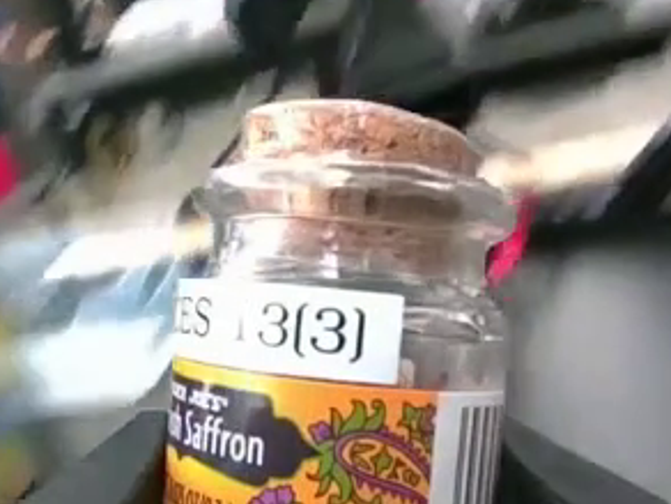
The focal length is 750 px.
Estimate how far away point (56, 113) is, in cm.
98.0
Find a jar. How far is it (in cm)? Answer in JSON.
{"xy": [341, 330], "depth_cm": 7.7}
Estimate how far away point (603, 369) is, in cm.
38.1
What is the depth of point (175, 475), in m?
0.087
